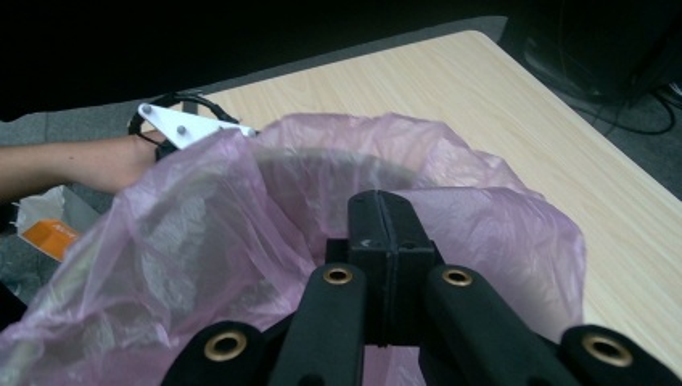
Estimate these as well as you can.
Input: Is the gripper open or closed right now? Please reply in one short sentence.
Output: The gripper is closed.
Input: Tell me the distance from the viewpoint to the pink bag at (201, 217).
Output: roughly 17.8 centimeters
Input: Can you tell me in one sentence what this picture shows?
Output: A black gripper is held over a container lined with a translucent plastic bag beside a wooden table, with a person's arm reaching in from the left.
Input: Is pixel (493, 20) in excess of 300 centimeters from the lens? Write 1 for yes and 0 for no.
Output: 0
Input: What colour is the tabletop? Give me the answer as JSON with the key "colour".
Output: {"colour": "light beige"}
